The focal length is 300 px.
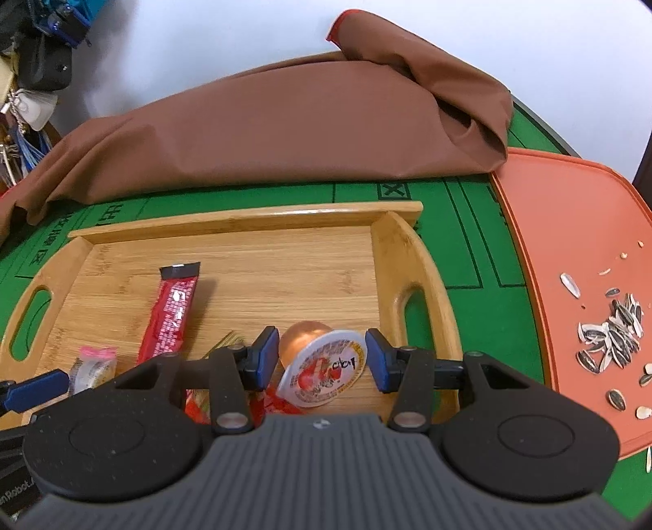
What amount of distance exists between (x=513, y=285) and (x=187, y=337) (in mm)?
244

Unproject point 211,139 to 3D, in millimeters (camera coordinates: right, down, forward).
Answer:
(-125, -135, 307)

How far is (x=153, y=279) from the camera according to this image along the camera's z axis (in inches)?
8.91

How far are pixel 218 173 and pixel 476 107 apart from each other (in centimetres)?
31.1

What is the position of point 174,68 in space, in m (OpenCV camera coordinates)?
(-0.425, -0.548, 0.672)

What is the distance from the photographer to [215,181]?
306 mm

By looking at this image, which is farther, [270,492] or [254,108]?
[254,108]

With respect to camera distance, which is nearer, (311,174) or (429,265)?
(429,265)

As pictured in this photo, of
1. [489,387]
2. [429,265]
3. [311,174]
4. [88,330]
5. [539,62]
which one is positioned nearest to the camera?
[489,387]

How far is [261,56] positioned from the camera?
25.85 inches

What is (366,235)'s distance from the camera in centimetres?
23.7

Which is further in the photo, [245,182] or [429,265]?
[245,182]

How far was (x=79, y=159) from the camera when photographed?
305 mm

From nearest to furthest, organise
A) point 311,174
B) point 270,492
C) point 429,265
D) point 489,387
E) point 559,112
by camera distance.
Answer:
1. point 270,492
2. point 489,387
3. point 429,265
4. point 311,174
5. point 559,112

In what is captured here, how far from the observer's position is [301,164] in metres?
0.295

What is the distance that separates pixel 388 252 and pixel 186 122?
278 mm

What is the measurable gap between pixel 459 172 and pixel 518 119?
11.63 inches

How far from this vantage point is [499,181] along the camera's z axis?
28.2cm

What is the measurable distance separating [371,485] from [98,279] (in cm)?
29.6

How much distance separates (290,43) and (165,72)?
382mm

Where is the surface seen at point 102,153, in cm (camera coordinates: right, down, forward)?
(-28.7, -13.8, 30.3)

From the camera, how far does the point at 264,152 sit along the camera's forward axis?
300 millimetres

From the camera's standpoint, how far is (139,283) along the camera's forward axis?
0.737 feet
